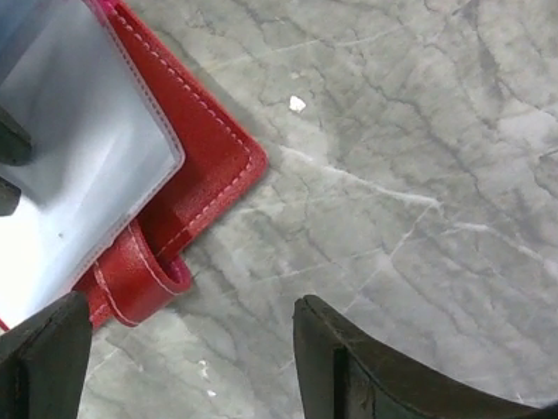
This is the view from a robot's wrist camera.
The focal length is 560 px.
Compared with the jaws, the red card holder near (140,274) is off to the left.
